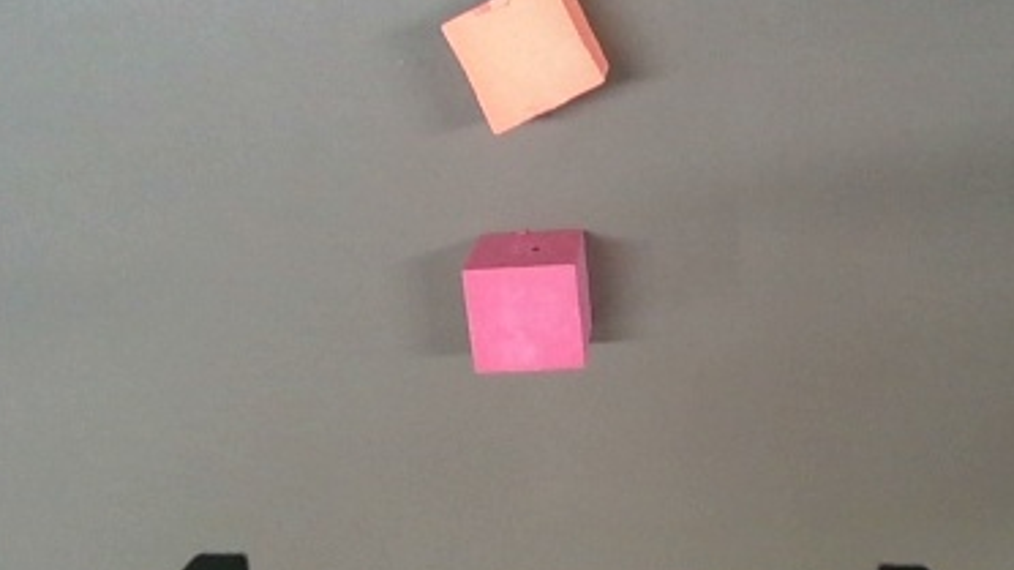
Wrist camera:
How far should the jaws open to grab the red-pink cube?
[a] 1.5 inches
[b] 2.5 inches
[b]
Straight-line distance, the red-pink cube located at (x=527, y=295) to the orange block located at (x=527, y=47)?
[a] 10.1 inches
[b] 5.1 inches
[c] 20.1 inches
[b]
